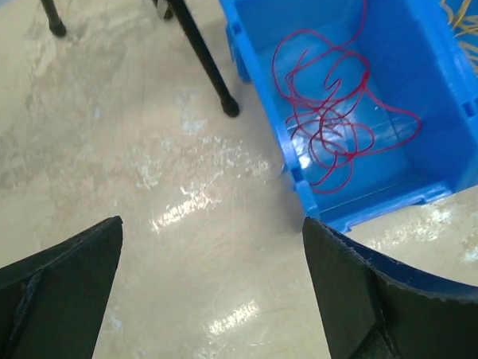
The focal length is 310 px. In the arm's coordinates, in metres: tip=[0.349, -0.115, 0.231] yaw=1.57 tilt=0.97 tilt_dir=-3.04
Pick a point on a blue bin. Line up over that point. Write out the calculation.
Blue bin: pixel (422, 76)
Spot straight below the gripper: (244, 214)
Error right in the image ≈ 0.162 m
Error up in the image ≈ 0.121 m
Image right, in the arm's axes = (cos(yaw), sin(yaw)) = (cos(1.57), sin(1.57)) = (0.001, 1.000)
Image up, in the arm's axes = (-sin(yaw), cos(yaw)) = (-1.000, 0.001)
Move = error right · image right + error up · image up = 0.162 · (0.001, 1.000) + 0.121 · (-1.000, 0.001) = (-0.121, 0.162) m
Target = tip + move = (0.349, -0.115) + (-0.121, 0.162) = (0.228, 0.047) m
Distance to move = √((-0.121)² + 0.162²) = 0.202 m
Lined up to begin with (within 0.02 m)? 0.202 ≥ 0.02, so no
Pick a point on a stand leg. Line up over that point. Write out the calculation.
Stand leg: pixel (56, 26)
Spot straight below the gripper: (244, 214)
Error right in the image ≈ -0.235 m
Error up in the image ≈ 0.233 m
Image right, in the arm's axes = (cos(yaw), sin(yaw)) = (cos(1.57), sin(1.57)) = (0.001, 1.000)
Image up, in the arm's axes = (-sin(yaw), cos(yaw)) = (-1.000, 0.001)
Move = error right · image right + error up · image up = -0.235 · (0.001, 1.000) + 0.233 · (-1.000, 0.001) = (-0.233, -0.235) m
Target = tip + move = (0.349, -0.115) + (-0.233, -0.235) = (0.116, -0.350) m
Distance to move = √((-0.233)² + (-0.235)²) = 0.331 m
Lined up to begin with (within 0.02 m)? 0.331 ≥ 0.02, so no
